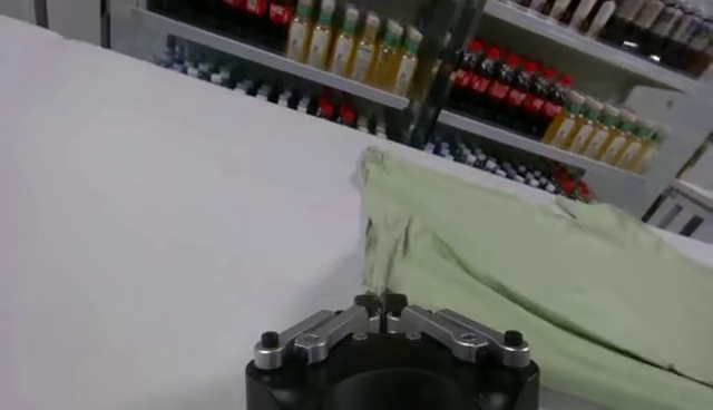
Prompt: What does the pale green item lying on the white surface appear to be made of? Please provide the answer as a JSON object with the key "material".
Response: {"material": "fabric"}

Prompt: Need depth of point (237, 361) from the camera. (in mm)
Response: 214 millimeters

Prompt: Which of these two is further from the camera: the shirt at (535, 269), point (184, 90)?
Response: point (184, 90)

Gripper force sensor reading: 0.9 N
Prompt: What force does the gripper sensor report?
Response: 0.9 N

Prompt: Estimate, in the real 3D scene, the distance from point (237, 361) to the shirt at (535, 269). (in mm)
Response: 314 millimeters

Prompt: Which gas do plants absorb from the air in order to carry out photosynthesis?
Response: Plants absorb carbon dioxide for photosynthesis.

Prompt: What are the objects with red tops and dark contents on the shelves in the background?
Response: Bottles of dark drink

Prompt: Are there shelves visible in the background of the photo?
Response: Yes, there are.

